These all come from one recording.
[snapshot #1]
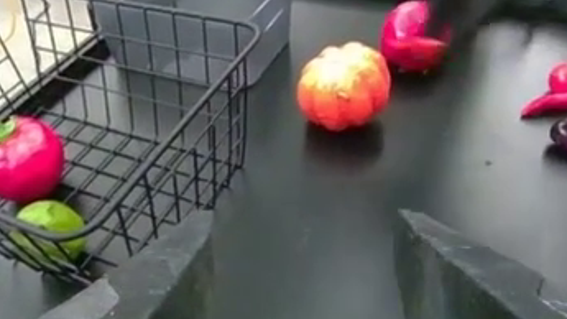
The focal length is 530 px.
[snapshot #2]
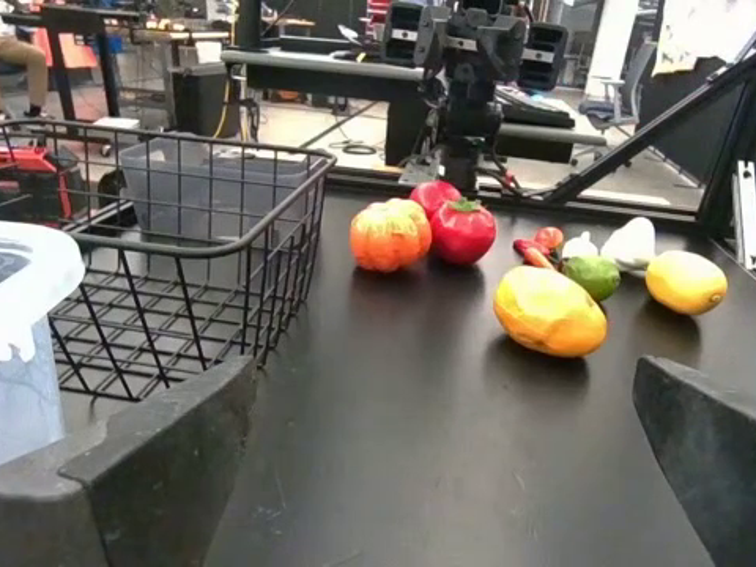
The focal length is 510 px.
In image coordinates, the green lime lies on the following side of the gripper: right.
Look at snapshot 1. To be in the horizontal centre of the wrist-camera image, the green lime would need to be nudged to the right.
